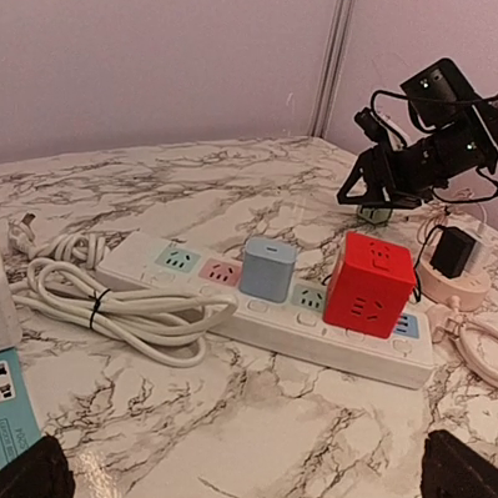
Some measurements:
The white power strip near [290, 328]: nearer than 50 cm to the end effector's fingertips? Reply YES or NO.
YES

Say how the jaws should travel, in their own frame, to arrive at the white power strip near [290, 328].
3.7 cm right, 10.9 cm down and 20.7 cm forward

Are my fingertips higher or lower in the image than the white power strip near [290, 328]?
lower

